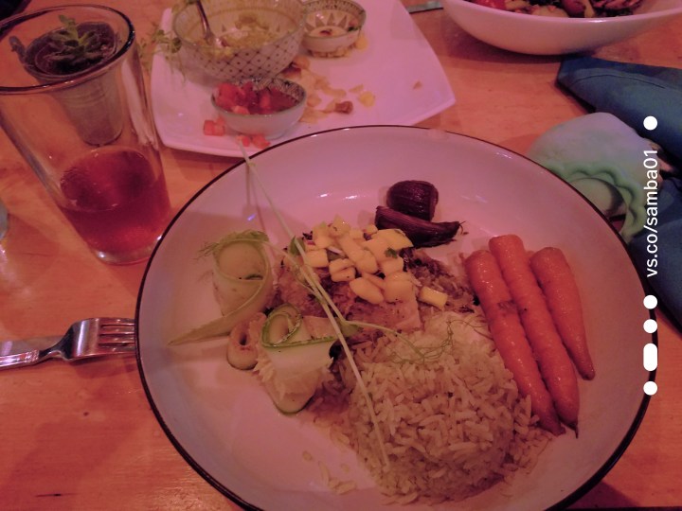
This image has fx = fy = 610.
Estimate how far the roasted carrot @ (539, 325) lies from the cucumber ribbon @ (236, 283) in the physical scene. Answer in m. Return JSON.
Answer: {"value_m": 0.171}
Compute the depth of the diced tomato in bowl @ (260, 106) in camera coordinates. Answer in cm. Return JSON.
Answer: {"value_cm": 44.6}
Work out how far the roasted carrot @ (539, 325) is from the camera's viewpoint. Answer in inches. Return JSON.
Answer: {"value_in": 13.5}
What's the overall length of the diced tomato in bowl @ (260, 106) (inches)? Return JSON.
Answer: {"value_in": 2.6}
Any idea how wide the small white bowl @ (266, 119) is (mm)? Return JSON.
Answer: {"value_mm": 60}
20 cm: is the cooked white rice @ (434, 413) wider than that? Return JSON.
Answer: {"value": false}
